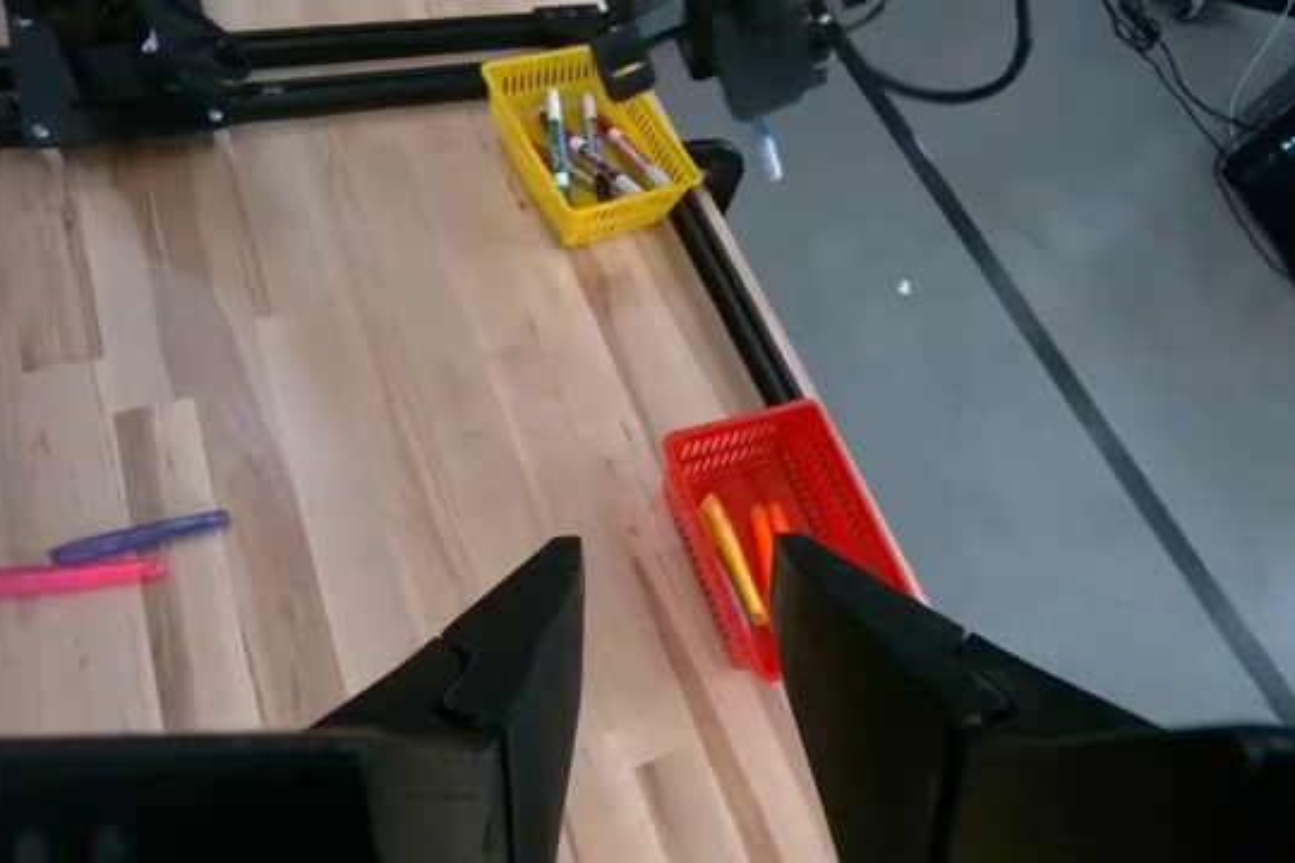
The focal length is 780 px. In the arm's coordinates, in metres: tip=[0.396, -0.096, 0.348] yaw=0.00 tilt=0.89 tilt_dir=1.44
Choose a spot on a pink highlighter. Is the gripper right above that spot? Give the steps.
Pink highlighter: pixel (3, 583)
Spot straight below the gripper: (523, 794)
Gap right in the picture ≈ -0.276 m
Gap up in the picture ≈ 0.092 m
Picture right, in the arm's axes = (cos(yaw), sin(yaw)) = (cos(0.00), sin(0.00)) = (1.000, 0.000)
Picture up, in the arm's axes = (-sin(yaw), cos(yaw)) = (0.000, 1.000)
Move = gap right × picture right + gap up × picture up = -0.276 × (1.000, 0.000) + 0.092 × (0.000, 1.000) = (-0.276, 0.092) m
Target = tip + move = (0.396, -0.096) + (-0.276, 0.092) = (0.120, -0.004) m
Distance to move = √((-0.276)² + 0.092²) = 0.291 m
Lined up (within 0.02 m)? 0.291 ≥ 0.02, so no
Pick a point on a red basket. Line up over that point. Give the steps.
Red basket: pixel (766, 456)
Spot straight below the gripper: (523, 794)
Gap right in the picture ≈ 0.153 m
Gap up in the picture ≈ 0.212 m
Picture right, in the arm's axes = (cos(yaw), sin(yaw)) = (cos(0.00), sin(0.00)) = (1.000, 0.000)
Picture up, in the arm's axes = (-sin(yaw), cos(yaw)) = (0.000, 1.000)
Move = gap right × picture right + gap up × picture up = 0.153 × (1.000, 0.000) + 0.212 × (0.000, 1.000) = (0.153, 0.212) m
Target = tip + move = (0.396, -0.096) + (0.153, 0.212) = (0.549, 0.116) m
Distance to move = √(0.153² + 0.212²) = 0.261 m
Lined up to begin with (within 0.02 m)? 0.261 ≥ 0.02, so no
